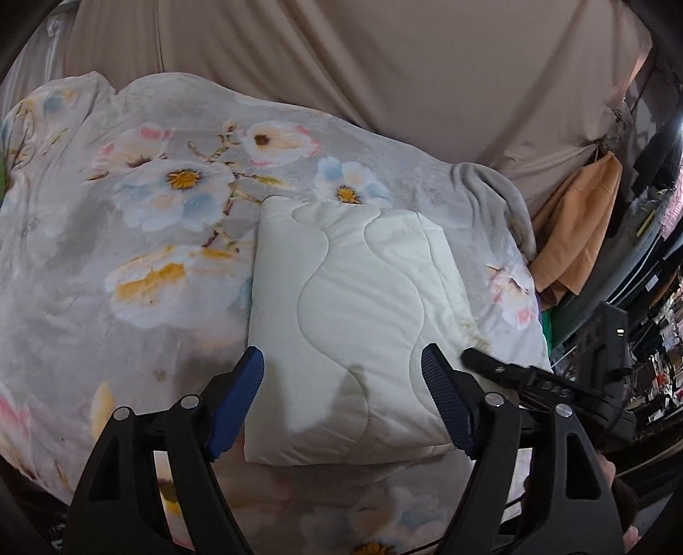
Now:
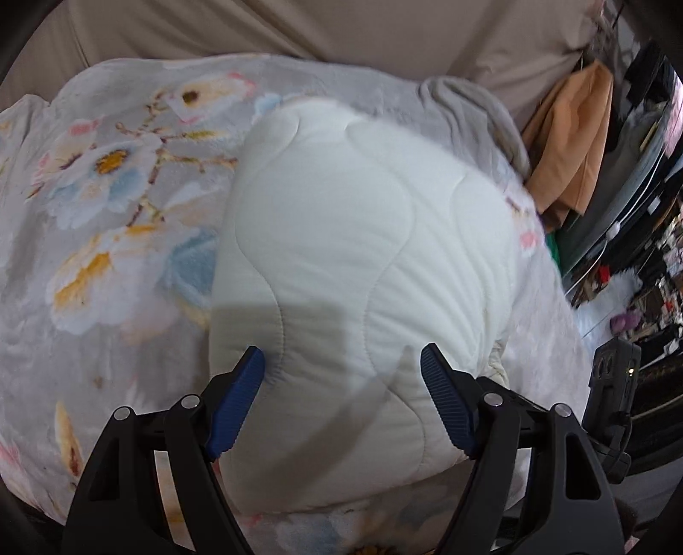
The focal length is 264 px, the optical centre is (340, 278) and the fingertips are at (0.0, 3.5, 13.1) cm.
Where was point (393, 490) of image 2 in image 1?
[399, 495]
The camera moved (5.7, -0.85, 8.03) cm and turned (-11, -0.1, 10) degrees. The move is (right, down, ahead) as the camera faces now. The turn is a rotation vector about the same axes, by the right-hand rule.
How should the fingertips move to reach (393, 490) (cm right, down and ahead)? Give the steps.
In image 1: (399, 495)
Lens distortion: too large to triangulate
Depth: about 18.2 cm
Right of the camera: about 4.9 cm
Down from the camera: about 19.7 cm
From the fingertips = (right, down, depth) - fingertips = (4.9, 19.7, 18.2) - (0.0, 3.5, 13.1) = (4.9, 16.2, 5.1) cm
Between the fingers? no
